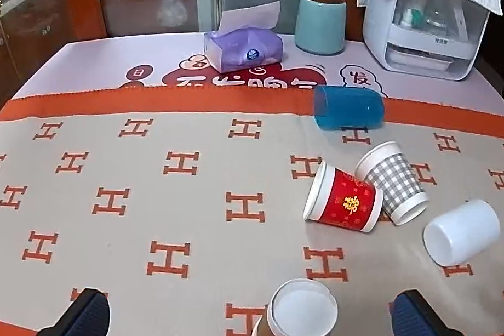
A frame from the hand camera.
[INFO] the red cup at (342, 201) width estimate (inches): 2.3
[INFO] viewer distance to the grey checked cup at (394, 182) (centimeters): 36.7
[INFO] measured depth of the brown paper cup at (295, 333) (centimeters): 23.3
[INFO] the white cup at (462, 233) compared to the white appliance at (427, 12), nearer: white cup
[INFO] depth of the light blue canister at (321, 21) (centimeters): 61.8
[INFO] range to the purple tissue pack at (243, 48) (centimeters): 59.4
